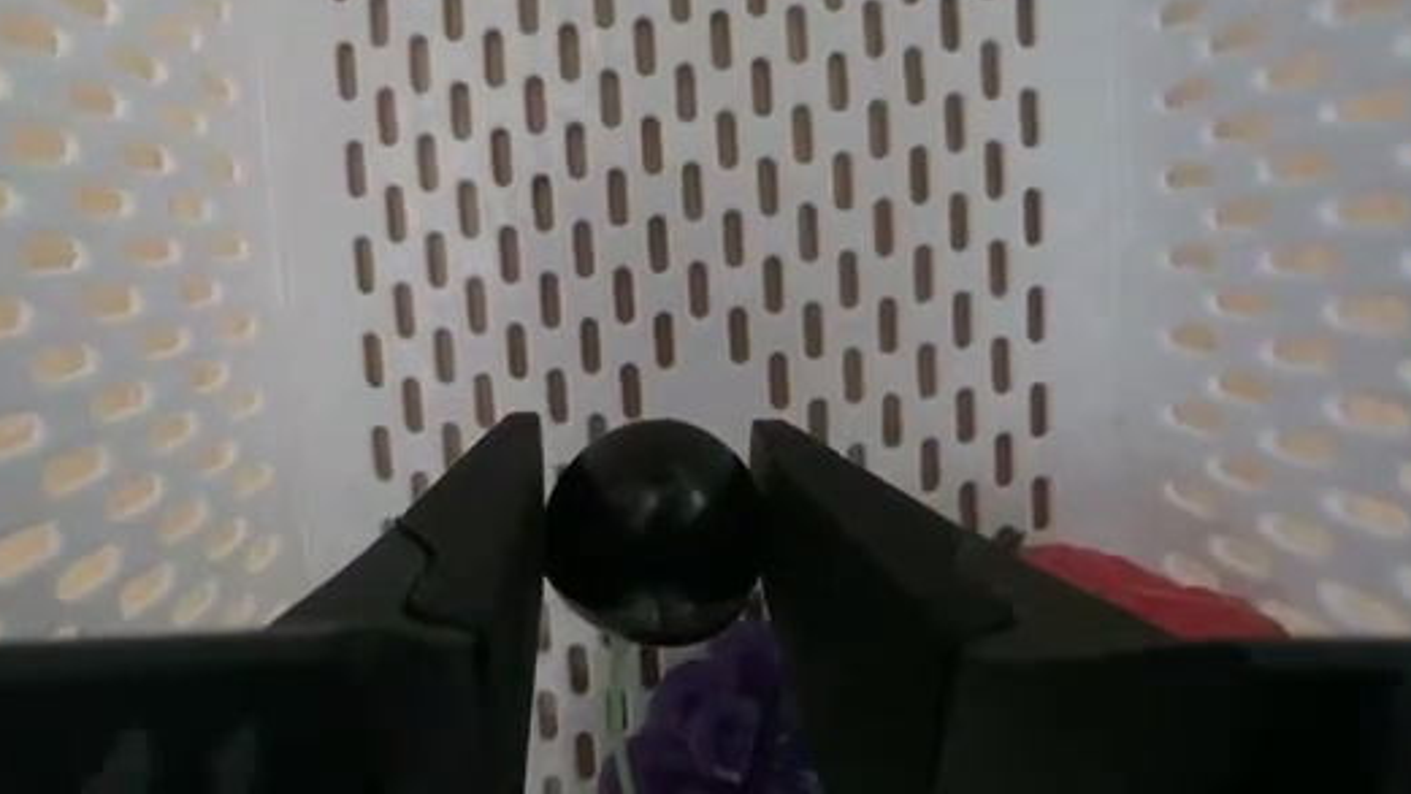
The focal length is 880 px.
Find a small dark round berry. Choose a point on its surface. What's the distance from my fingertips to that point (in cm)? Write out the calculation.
Where the fingertips would meet: pixel (668, 467), depth: about 11.0 cm
Small dark round berry: pixel (654, 529), depth: about 9.1 cm
Ahead = object depth - fingertip depth = 9.1 - 11.0 = -1.9 cm
Right of the fingertips: about -0.3 cm
Down from the fingertips: about 0.3 cm
Distance = sqrt(ahead^2 + right^2 + down^2) = sqrt((-1.9)^2 + (-0.3)^2 + 0.3^2) = 1.9 cm
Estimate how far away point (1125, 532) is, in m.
0.131
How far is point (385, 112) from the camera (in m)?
0.132
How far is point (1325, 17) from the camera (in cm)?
9.5
